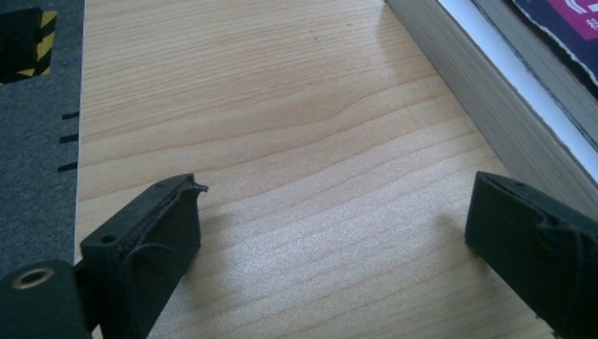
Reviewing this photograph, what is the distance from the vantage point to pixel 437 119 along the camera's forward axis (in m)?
0.120

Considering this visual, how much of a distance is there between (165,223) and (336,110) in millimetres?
79

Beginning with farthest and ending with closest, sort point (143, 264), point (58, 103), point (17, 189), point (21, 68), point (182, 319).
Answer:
1. point (21, 68)
2. point (58, 103)
3. point (17, 189)
4. point (182, 319)
5. point (143, 264)

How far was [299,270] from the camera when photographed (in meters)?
0.096

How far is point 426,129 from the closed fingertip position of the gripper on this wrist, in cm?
4.5

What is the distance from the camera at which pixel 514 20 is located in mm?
103

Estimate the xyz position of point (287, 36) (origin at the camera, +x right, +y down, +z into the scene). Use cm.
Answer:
(-0.5, -6.2, 14.3)

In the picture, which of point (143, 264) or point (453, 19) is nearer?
point (143, 264)

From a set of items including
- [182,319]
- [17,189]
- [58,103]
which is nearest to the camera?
[182,319]

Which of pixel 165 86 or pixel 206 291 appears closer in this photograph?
pixel 206 291

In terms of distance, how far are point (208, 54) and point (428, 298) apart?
0.427ft

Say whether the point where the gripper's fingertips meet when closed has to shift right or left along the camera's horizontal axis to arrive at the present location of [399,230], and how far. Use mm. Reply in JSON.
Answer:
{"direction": "right", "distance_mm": 23}

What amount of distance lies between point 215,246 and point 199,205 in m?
0.016

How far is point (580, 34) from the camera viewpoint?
0.098 m

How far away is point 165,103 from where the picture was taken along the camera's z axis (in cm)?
12.6

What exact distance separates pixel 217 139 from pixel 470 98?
99 mm

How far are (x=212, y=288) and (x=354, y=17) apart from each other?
0.440ft

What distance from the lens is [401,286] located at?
0.093 m

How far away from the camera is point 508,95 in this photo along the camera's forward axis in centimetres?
10.0

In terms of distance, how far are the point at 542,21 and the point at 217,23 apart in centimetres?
13.1

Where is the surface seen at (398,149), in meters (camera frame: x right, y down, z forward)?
(0.038, -0.007, 0.115)

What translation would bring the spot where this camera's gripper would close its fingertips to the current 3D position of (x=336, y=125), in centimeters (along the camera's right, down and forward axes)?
(0.4, -2.4, 0.8)

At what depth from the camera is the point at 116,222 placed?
0.064 metres

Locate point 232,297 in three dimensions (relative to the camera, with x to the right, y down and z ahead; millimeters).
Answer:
(-20, 39, 93)

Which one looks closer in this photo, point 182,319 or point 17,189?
point 182,319

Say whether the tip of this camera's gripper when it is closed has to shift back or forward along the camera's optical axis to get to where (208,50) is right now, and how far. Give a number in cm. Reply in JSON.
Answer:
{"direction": "forward", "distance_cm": 2.7}

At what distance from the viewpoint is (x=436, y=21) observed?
0.403 ft
